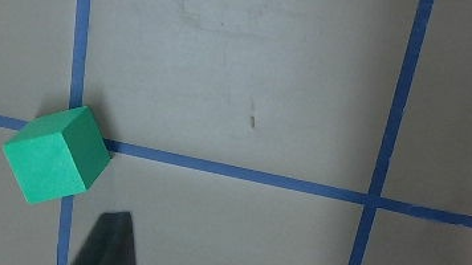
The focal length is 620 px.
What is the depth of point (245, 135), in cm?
47.4
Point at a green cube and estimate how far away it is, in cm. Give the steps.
Location: (59, 154)
Opposite edges: (14, 174), (101, 138)
Size in the image = √((101 - 14)² + (174 - 138)²) = 94 px
Physical size ≈ 6.6 cm
Depth = focal length × physical size / size in the image = 620 × 6.6 / 94 = 43.5 cm
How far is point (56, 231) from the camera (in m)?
0.522
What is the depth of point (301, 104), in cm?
46.1
